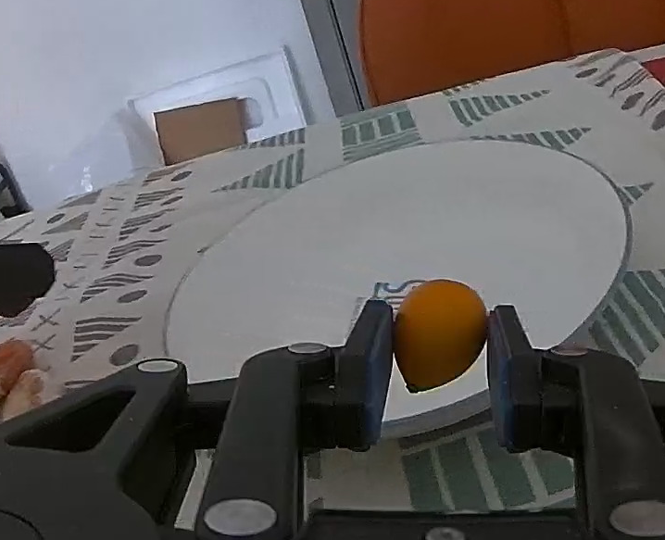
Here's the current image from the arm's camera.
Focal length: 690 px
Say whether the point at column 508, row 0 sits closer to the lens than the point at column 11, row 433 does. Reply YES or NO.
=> NO
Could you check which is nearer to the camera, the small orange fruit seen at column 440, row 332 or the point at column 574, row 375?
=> point at column 574, row 375
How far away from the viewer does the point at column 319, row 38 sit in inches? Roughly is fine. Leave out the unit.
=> 67
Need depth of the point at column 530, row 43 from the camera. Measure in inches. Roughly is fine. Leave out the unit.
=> 29
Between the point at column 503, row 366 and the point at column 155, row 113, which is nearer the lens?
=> point at column 503, row 366
